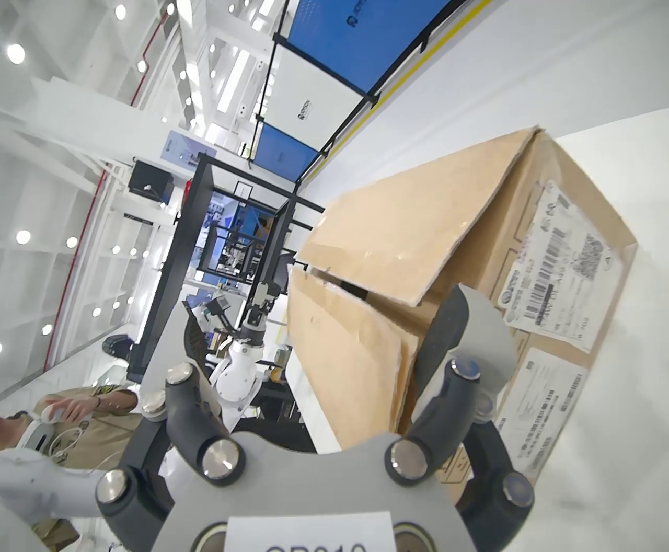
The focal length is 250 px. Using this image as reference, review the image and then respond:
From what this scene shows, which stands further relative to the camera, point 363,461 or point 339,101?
point 339,101

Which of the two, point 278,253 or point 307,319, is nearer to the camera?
point 307,319

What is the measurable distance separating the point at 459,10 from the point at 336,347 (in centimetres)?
258.3

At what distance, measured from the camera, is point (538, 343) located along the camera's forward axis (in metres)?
0.155

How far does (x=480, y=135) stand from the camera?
1.167 m

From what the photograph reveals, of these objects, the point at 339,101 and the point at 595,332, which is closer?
the point at 595,332

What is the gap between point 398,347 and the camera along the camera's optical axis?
0.140 metres

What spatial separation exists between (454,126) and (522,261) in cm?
159.2

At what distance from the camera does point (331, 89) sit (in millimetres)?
2565

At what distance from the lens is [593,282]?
6.53 inches

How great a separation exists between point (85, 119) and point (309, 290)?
4.435 m

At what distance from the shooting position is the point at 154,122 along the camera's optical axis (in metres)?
3.115

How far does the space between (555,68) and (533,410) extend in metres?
1.412

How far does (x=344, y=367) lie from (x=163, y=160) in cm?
400.0

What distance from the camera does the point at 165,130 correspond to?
124.30 inches

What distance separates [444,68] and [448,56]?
0.300ft

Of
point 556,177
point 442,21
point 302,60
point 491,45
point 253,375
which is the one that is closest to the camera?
point 556,177

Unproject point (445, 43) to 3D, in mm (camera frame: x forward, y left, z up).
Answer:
(1676, -849, 1662)

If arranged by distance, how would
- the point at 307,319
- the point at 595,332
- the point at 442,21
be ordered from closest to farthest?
the point at 595,332
the point at 307,319
the point at 442,21

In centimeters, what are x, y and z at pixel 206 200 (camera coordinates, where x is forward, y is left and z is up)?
(109.1, 52.3, 32.2)

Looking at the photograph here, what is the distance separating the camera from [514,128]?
100.8 centimetres

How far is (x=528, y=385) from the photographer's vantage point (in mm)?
161

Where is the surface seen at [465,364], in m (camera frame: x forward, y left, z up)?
(0.072, -0.040, -0.026)
